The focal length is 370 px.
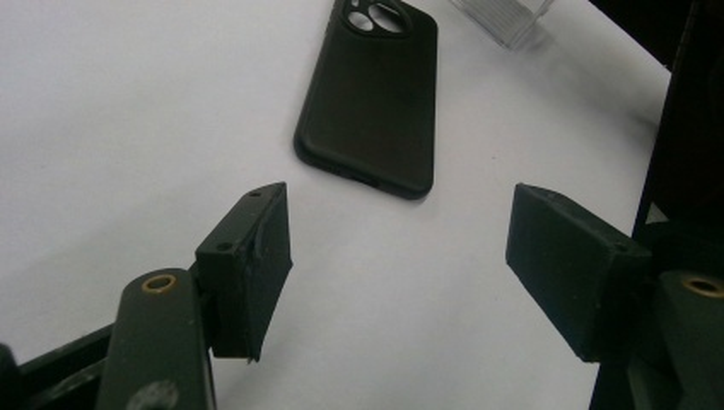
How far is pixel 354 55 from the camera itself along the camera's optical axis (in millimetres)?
222

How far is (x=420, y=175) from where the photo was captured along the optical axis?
20.0cm

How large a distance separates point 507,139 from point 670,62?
351 millimetres

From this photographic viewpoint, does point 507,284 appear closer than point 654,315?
No

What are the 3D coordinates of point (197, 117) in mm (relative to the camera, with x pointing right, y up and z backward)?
(-78, 42, -175)

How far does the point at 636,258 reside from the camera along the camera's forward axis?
70mm

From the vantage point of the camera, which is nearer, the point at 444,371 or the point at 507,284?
the point at 444,371

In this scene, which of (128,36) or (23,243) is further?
(128,36)

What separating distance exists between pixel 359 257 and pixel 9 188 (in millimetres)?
136

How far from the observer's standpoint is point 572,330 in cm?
8.1

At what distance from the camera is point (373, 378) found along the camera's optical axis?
152 mm

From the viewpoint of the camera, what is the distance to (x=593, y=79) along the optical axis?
36.0 cm

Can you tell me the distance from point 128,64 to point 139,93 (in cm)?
1.7

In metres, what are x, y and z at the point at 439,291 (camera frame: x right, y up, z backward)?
(0.038, -0.043, -0.183)

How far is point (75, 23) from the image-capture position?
0.566 feet

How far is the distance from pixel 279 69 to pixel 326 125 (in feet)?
0.16

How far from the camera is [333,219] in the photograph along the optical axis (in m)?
0.18

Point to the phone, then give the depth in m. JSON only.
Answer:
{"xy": [371, 94], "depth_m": 0.213}
